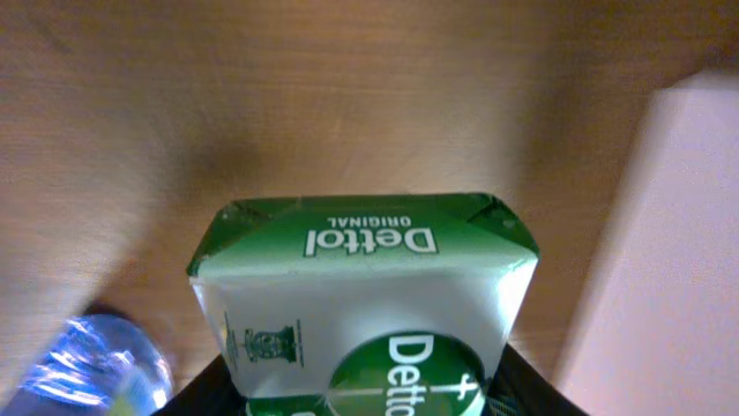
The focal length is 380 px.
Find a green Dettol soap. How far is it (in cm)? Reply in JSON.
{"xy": [360, 289], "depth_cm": 5.5}
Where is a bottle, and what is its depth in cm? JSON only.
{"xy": [101, 374], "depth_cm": 16.0}
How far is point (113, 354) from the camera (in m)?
0.17
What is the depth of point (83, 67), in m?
0.14
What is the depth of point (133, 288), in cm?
17.4
